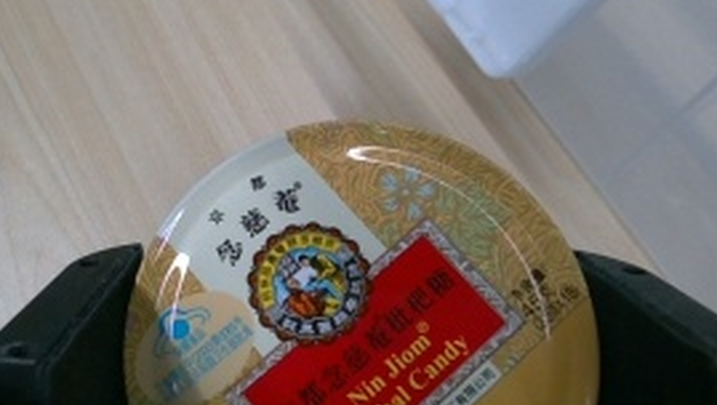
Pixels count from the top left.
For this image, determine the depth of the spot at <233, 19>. 215 mm
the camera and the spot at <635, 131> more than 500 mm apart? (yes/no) No
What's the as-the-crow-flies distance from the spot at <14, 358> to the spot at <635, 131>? 205 mm
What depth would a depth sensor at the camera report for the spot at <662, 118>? 213 mm
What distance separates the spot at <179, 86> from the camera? 203 mm
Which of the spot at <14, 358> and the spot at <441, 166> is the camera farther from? The spot at <441, 166>
